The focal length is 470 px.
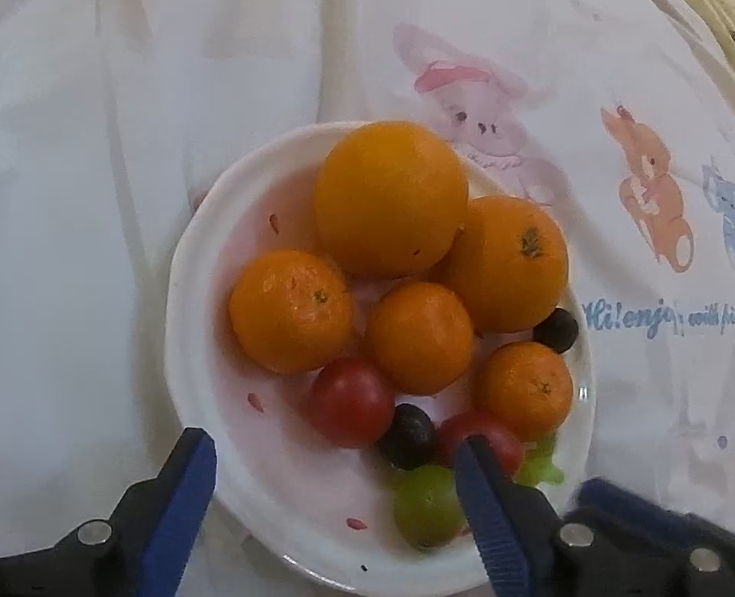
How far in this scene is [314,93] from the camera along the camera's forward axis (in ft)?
0.682

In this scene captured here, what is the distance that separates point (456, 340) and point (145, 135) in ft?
0.471

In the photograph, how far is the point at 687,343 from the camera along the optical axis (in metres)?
0.288

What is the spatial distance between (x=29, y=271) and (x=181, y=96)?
0.314 ft

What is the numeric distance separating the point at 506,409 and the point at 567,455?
4.5 cm

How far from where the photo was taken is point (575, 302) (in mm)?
229

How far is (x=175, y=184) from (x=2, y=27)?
119 mm

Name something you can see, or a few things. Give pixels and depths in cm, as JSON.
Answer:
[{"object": "red tomato", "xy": [352, 402], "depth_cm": 16.1}, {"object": "white plate", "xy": [208, 259], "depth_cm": 15.5}]

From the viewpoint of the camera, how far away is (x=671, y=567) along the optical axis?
66mm

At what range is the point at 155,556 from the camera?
70 millimetres

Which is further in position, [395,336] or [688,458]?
[688,458]

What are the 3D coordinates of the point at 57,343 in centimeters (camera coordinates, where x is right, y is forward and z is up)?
(-9.9, 12.8, -1.4)

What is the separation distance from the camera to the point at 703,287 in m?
0.314

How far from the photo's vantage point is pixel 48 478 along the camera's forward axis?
0.113 metres

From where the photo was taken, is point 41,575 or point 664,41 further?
point 664,41

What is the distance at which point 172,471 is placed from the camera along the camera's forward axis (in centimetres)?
9.2

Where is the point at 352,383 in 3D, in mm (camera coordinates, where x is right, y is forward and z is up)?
(-5, 162, -29)

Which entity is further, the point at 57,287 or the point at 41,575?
the point at 57,287
